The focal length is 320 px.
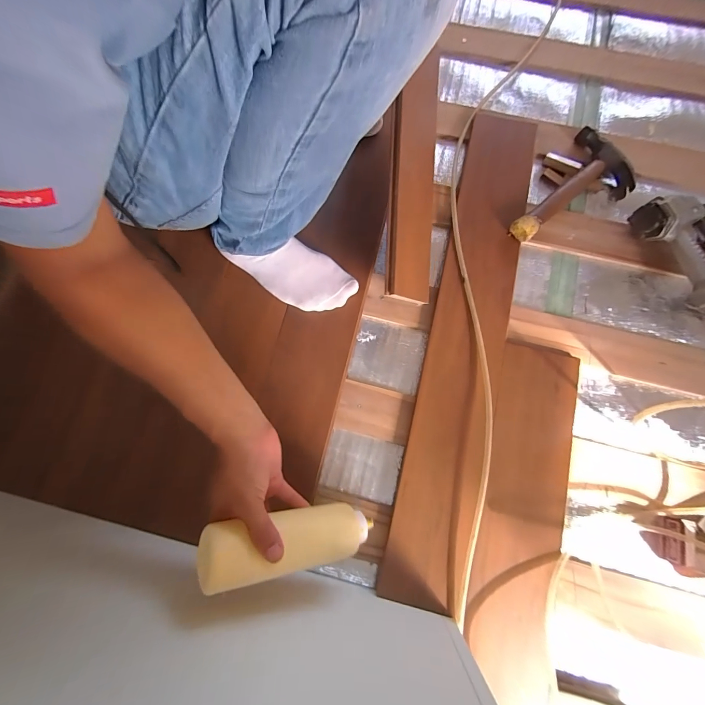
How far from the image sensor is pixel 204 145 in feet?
0.892

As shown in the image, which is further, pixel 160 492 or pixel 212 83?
pixel 160 492

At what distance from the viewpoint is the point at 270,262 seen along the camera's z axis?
51.4cm

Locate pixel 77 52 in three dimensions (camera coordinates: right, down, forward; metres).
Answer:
(-0.124, -0.135, 0.145)

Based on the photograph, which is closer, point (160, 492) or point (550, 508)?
point (550, 508)

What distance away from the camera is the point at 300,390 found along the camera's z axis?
1.715 feet

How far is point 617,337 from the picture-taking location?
55.1 centimetres

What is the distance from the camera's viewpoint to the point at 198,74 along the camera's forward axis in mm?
216

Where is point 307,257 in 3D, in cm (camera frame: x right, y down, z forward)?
(-7.3, -15.3, 51.8)

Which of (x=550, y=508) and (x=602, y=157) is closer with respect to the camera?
(x=550, y=508)

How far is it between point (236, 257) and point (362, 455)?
376 millimetres

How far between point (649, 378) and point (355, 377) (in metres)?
0.478

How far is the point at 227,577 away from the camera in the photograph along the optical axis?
1.001 feet

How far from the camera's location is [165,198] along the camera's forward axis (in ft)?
1.152

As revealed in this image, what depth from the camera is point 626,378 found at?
20.55 inches

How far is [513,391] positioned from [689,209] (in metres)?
0.407

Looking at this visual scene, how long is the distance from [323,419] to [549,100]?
2.537 ft

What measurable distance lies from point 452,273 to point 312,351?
27.4 centimetres

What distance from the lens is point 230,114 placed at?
0.236m

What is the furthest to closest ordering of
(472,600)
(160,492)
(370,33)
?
(160,492), (472,600), (370,33)

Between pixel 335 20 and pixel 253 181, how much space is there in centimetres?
15.6

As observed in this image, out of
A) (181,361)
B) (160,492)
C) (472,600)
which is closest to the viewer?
(181,361)

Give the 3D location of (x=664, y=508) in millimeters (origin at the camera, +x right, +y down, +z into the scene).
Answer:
(465, 233, 477)
